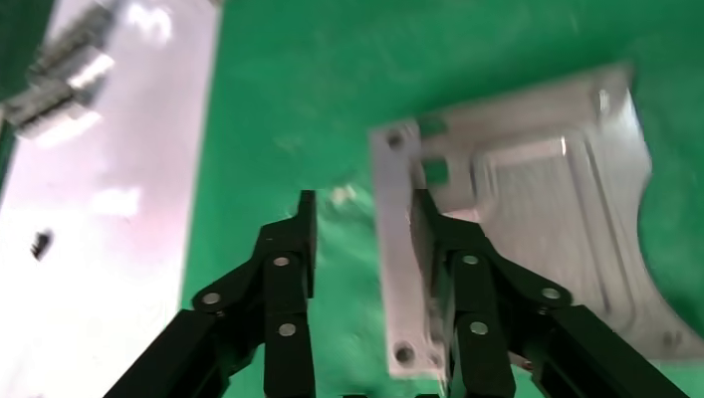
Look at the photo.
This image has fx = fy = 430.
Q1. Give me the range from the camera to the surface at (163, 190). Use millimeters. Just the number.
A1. 465

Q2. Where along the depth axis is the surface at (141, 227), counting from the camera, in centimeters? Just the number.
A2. 46.1

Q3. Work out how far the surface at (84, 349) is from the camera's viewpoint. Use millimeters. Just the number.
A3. 440

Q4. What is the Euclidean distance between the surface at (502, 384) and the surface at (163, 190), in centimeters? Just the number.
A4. 45.1

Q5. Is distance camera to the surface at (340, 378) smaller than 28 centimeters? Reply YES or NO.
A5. YES

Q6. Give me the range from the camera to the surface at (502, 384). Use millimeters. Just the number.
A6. 82

